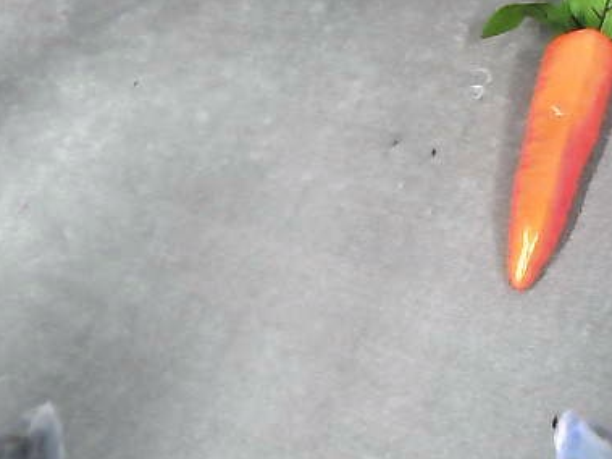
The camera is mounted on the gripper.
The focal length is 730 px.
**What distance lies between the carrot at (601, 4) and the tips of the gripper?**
Approx. 13.7 inches.

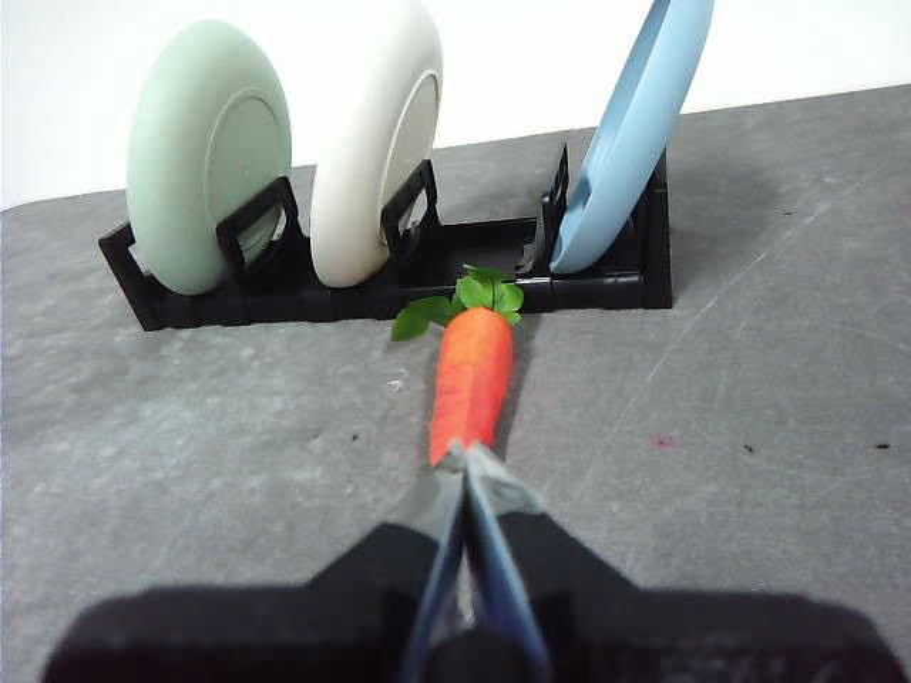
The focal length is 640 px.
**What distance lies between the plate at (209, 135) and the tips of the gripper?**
Approx. 14.4 inches.

